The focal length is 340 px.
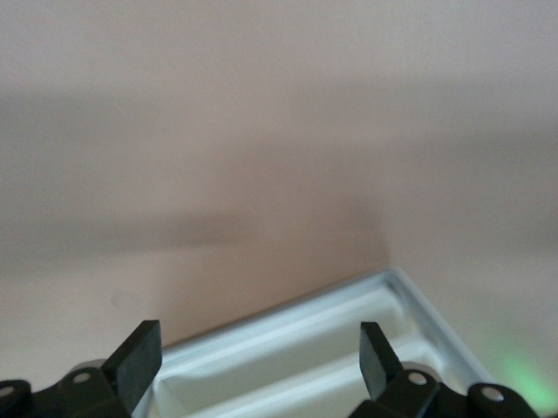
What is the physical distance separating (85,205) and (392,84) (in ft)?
0.880

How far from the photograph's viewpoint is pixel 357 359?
0.948ft

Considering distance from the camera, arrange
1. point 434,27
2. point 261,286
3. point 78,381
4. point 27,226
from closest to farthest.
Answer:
point 78,381 < point 434,27 < point 27,226 < point 261,286

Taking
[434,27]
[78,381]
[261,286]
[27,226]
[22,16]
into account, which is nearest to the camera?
[78,381]

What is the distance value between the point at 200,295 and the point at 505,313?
0.367 metres

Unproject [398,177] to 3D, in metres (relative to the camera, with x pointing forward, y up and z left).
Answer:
(0.307, 0.032, -0.106)

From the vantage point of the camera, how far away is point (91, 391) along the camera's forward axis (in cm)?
9.7

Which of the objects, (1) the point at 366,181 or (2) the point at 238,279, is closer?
(1) the point at 366,181

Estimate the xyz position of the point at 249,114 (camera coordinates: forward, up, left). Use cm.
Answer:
(26.3, 7.7, 2.5)

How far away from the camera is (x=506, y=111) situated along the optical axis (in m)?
0.295

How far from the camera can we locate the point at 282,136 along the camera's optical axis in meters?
0.275

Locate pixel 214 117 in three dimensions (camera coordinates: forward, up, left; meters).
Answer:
(0.260, 0.073, 0.052)

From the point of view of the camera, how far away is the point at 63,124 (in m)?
0.246

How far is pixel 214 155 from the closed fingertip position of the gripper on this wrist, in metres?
0.160

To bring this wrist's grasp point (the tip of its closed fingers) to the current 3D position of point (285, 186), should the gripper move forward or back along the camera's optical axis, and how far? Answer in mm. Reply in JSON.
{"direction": "forward", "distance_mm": 131}

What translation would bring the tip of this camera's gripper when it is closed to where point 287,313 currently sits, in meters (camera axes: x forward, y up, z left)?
(0.178, -0.040, -0.016)

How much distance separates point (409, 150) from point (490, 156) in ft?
0.273

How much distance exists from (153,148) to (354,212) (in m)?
0.184

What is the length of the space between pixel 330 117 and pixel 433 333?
0.197 metres

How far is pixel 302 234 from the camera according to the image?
12.58 inches

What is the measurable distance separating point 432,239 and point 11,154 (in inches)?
14.81

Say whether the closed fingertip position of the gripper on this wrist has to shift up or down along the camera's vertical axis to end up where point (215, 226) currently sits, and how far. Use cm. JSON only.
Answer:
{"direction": "up", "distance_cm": 5.0}

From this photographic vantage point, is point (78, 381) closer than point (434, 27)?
Yes

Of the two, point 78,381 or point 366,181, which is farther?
point 366,181

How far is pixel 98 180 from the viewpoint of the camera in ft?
0.879

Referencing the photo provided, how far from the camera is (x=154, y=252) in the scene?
0.998 feet

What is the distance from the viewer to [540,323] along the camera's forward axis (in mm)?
432
